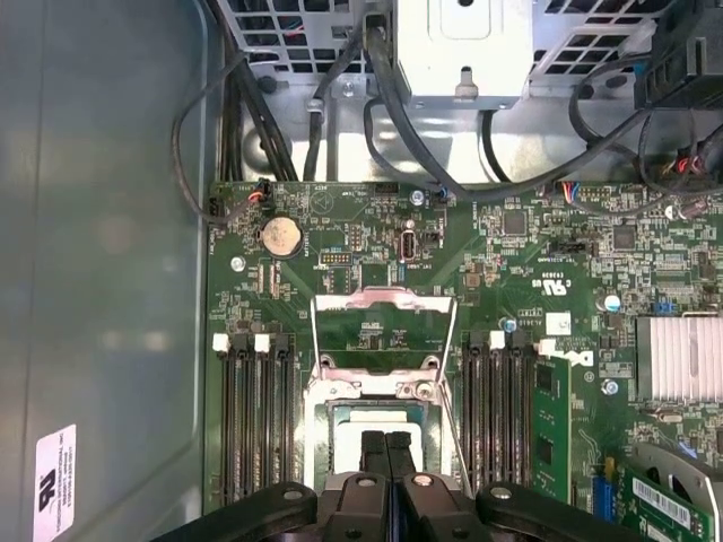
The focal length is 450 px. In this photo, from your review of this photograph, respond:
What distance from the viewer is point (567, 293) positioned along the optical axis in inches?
9.21

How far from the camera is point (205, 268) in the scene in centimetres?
23.5

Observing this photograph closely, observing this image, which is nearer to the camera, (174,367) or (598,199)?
(174,367)

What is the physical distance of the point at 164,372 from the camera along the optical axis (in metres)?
0.193

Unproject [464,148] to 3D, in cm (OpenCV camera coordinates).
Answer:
(6.0, -7.2, 25.2)

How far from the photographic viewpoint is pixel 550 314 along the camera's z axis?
23.3 centimetres

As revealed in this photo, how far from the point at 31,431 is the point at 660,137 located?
0.299 meters

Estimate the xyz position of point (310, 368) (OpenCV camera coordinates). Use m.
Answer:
(-0.025, 0.048, 0.233)

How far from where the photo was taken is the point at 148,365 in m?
0.179

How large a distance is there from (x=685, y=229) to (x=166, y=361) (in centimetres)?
26.7

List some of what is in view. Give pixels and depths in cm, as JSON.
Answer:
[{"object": "round coin battery", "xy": [280, 236], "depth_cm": 23.1}, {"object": "green motherboard", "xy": [508, 260], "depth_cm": 23.5}, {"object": "cpu cover", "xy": [384, 300], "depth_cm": 22.9}]

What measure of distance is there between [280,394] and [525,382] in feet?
0.411

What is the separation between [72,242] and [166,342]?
0.077 m

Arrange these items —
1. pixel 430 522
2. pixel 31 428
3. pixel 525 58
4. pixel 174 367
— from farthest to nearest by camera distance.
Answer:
pixel 174 367 > pixel 525 58 > pixel 31 428 > pixel 430 522

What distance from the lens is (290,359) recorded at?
9.09 inches

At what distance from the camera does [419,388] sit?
0.223 metres

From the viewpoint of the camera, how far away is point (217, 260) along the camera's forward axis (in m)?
0.237

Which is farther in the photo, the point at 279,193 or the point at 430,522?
the point at 279,193
